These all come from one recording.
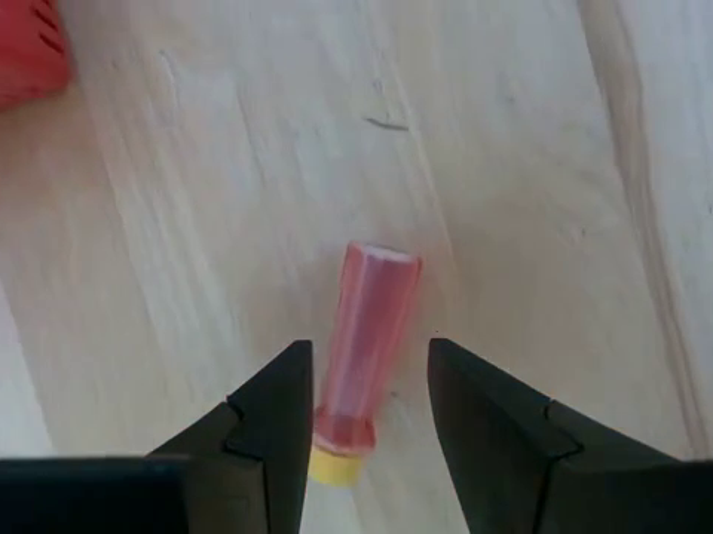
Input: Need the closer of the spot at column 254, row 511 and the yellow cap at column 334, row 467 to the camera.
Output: the spot at column 254, row 511
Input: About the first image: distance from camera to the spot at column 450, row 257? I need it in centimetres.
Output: 13.7 cm
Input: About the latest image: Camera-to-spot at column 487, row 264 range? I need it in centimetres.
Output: 13.6 cm
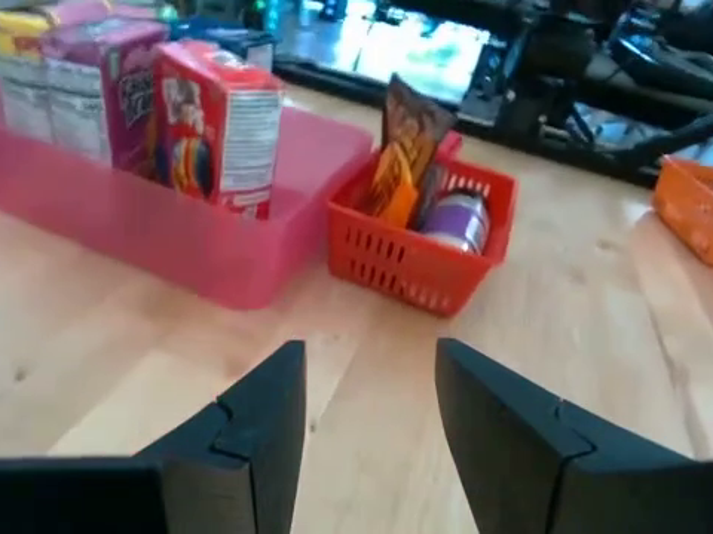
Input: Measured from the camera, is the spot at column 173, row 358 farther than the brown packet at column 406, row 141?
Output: no
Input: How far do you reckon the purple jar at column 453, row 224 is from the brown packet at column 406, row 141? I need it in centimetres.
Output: 7.0 cm
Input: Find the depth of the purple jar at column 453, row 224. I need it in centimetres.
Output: 32.6 cm
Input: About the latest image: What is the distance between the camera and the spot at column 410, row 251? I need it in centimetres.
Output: 29.3 cm
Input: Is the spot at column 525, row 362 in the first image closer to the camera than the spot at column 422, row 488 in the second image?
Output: yes
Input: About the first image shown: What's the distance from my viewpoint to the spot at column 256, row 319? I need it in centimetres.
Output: 14.2 cm
